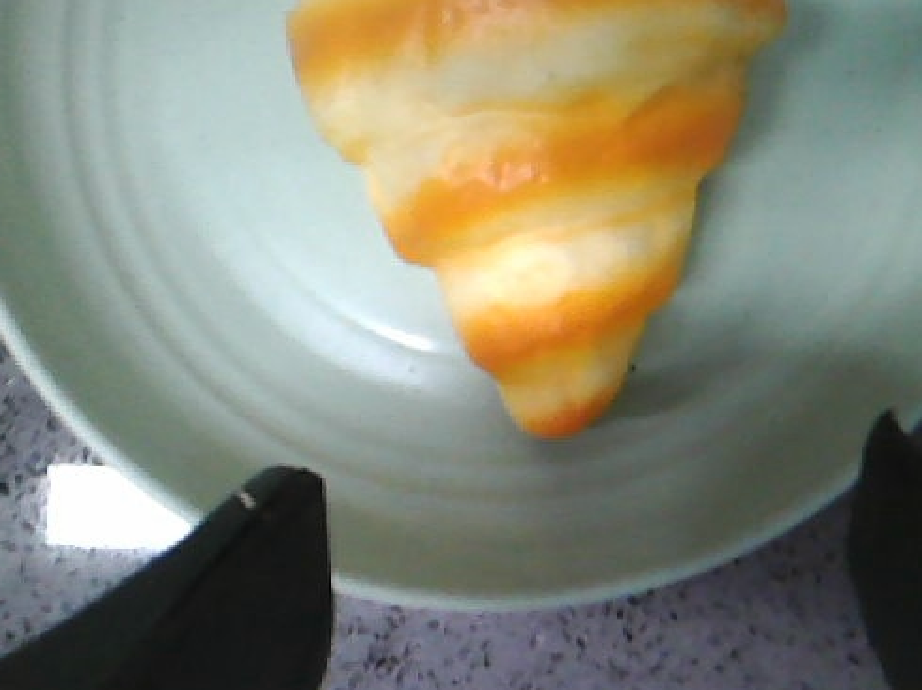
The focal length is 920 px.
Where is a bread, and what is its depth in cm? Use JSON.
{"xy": [527, 25], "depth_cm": 13.2}
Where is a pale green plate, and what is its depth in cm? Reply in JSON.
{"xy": [189, 277], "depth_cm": 17.3}
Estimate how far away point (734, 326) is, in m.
0.171
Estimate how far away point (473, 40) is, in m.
0.133
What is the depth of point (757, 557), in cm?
17.5
